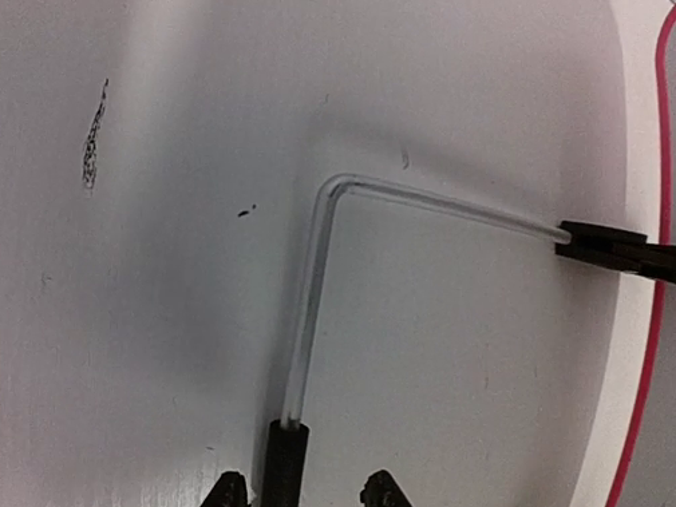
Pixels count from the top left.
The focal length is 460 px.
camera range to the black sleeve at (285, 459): 0.113 meters.
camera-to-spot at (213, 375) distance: 0.109 meters.
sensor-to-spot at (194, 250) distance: 0.107 meters.
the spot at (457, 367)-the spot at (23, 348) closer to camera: The spot at (23, 348).
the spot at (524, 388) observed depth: 0.154 meters.
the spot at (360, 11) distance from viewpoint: 0.124 meters.
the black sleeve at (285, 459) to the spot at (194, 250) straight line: 0.060 meters.
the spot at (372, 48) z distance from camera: 0.126 meters.
